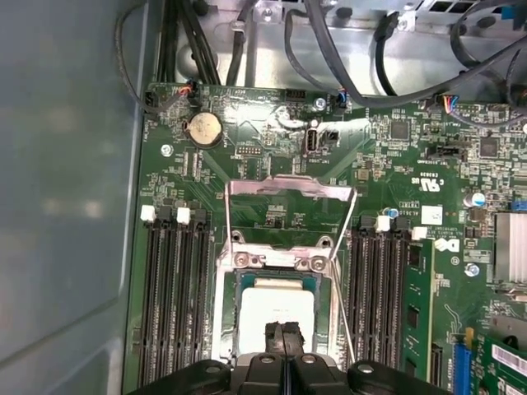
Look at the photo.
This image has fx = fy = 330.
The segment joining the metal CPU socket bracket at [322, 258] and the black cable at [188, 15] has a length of 18.1 centimeters.
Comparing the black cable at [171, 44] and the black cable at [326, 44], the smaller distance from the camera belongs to the black cable at [326, 44].
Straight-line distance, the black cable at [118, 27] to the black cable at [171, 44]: 6.1 centimeters.
